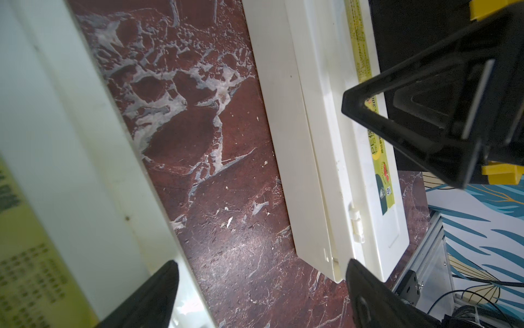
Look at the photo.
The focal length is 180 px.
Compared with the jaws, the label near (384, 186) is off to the right.
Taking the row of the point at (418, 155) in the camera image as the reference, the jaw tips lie below it.
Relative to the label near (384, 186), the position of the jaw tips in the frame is lower.
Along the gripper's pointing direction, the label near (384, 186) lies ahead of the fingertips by 9.2 centimetres.
